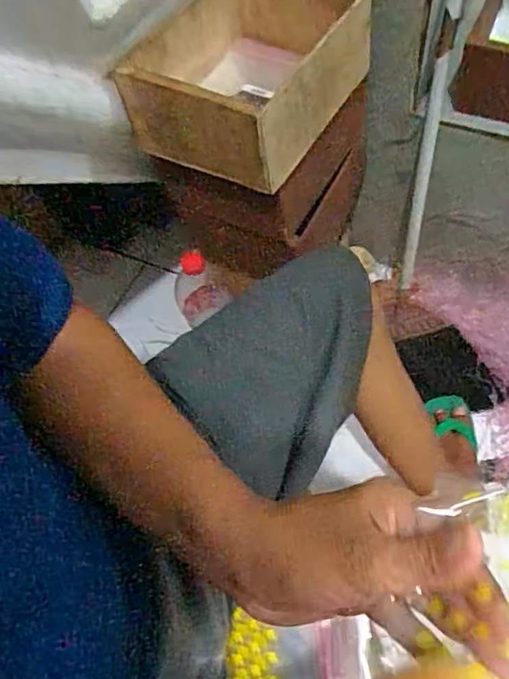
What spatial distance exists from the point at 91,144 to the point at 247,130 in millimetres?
196

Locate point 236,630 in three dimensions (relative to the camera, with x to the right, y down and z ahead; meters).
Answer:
(-0.014, 0.253, 0.487)

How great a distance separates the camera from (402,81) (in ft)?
2.52

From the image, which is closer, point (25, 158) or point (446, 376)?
point (25, 158)

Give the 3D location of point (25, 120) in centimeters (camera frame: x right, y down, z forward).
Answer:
(-22.4, -21.8, 56.6)

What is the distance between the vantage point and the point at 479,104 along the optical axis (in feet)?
2.40

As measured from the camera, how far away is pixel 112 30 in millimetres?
594

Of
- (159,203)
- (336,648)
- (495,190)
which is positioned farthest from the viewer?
(495,190)

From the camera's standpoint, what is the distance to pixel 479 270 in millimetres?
957

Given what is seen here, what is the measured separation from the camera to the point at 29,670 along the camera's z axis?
1.204ft

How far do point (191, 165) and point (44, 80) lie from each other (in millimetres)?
186

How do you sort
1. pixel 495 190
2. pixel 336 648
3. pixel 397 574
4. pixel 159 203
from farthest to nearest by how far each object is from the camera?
1. pixel 495 190
2. pixel 159 203
3. pixel 336 648
4. pixel 397 574

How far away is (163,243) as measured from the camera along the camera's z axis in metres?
0.81

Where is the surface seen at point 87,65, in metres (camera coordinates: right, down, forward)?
(-0.171, -0.286, 0.588)

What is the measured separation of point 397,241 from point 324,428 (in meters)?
0.49

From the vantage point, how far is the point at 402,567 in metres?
0.26

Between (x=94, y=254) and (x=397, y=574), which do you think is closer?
(x=397, y=574)

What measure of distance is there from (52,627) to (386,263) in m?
0.89

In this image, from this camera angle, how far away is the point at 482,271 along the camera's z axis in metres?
0.96

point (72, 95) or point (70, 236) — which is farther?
point (70, 236)

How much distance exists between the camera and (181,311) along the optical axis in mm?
897

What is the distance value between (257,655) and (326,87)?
0.58 m

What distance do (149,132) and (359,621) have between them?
0.57 m
